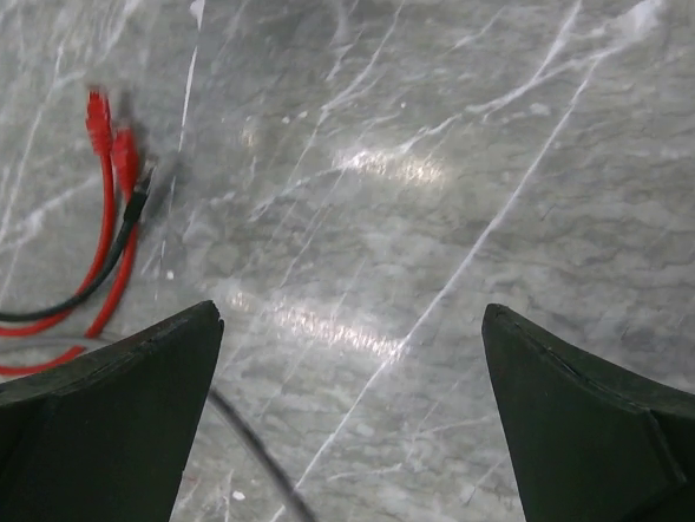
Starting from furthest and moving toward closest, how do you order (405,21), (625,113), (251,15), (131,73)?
(131,73) → (251,15) → (405,21) → (625,113)

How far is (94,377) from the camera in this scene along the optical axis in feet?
0.290

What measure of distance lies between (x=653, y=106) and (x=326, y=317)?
0.186m

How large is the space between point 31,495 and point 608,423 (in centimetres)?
8.9

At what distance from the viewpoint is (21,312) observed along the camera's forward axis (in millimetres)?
345

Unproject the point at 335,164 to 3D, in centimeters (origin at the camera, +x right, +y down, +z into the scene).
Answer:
(-0.6, -5.2, 25.0)

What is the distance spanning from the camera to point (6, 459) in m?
0.065

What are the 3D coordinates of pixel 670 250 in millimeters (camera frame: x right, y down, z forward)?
(142, -4, 197)

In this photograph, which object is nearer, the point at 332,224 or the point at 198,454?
the point at 332,224

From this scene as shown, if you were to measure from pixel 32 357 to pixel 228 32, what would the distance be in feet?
0.878

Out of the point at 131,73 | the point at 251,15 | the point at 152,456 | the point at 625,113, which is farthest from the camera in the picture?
the point at 131,73

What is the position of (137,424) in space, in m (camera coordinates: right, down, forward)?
(-0.044, 0.035, 0.100)

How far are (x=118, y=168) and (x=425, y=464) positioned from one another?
249 millimetres

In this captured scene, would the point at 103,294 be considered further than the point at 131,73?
Yes

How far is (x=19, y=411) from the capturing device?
0.223 feet

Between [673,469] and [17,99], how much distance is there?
0.411 meters

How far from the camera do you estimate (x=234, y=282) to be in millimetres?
278

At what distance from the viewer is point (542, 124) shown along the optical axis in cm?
21.2

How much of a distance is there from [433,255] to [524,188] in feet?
0.178

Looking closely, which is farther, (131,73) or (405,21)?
(131,73)

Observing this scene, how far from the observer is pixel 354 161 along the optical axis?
0.246m

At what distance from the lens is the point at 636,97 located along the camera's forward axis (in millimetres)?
197

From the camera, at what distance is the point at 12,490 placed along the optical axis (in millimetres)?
67
